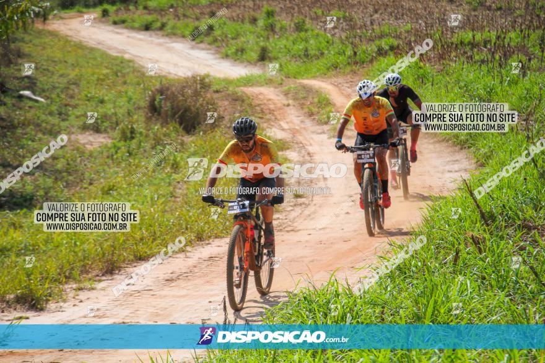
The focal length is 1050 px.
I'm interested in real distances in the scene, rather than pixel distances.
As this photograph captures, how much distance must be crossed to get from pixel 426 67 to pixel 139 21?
37.0 metres

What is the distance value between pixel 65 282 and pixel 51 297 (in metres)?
1.14

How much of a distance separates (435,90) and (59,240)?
15262 mm

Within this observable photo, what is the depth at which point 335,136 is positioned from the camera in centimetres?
3253

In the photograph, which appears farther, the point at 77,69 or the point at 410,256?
the point at 77,69

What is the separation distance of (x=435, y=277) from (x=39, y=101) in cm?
2982

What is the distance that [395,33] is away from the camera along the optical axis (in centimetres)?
4428

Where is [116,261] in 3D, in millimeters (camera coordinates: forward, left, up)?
(18156, 2704, -1382)

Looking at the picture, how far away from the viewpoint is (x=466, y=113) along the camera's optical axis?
1109 inches

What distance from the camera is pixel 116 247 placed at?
19.0 meters

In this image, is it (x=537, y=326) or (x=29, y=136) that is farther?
(x=29, y=136)

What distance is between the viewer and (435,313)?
9.64m

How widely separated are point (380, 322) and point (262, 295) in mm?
4632

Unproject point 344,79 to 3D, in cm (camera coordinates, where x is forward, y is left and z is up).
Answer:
(4147, -285, 404)

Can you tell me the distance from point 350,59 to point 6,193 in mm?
19801

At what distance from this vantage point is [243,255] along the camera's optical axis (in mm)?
13297

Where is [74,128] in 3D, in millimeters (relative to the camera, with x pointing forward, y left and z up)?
(35656, 6741, 1788)

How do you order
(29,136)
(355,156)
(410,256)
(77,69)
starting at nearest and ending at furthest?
1. (410,256)
2. (355,156)
3. (29,136)
4. (77,69)

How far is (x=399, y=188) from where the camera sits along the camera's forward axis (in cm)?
2347

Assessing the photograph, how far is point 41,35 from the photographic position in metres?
58.8

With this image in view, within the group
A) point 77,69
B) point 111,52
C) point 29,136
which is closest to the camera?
point 29,136

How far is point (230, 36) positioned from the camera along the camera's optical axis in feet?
196

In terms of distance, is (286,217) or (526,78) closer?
(286,217)
